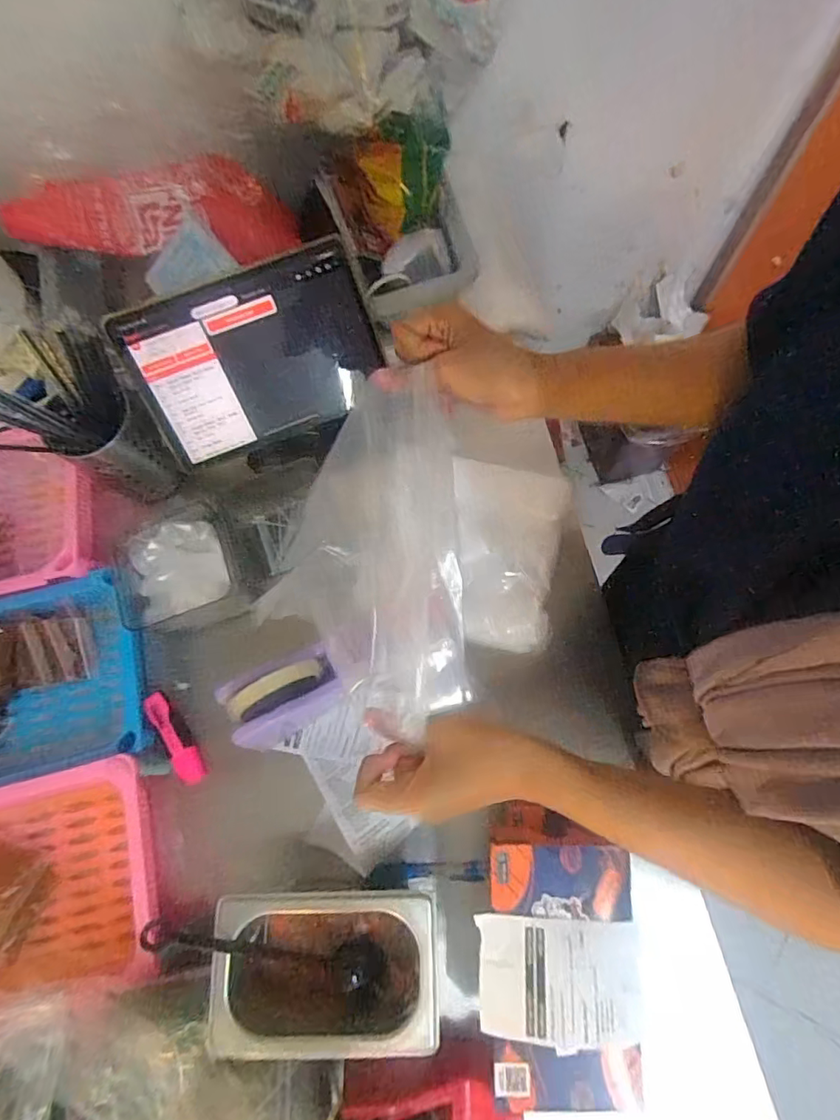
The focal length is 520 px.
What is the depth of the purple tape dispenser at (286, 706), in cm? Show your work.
Edges: (232, 730), (341, 684)
Physical size ≈ 11.4 cm
Size in the image = √((341 - 232)² + (730 - 684)²) = 118 px
Depth = focal length × physical size / size in the image = 520 × 11.4 / 118 = 50.2 cm
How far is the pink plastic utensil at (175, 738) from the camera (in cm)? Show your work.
Edges: (153, 692), (197, 784)
Physical size ≈ 10.6 cm
Size in the image = √((197 - 153)² + (784 - 692)²) = 102 px
Depth = focal length × physical size / size in the image = 520 × 10.6 / 102 = 54.0 cm
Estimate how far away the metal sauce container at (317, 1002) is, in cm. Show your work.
Edges: (209, 976), (437, 975)
Physical size ≈ 19.2 cm
Size in the image = √((437 - 209)² + (976 - 975)²) = 228 px
Depth = focal length × physical size / size in the image = 520 × 19.2 / 228 = 43.8 cm
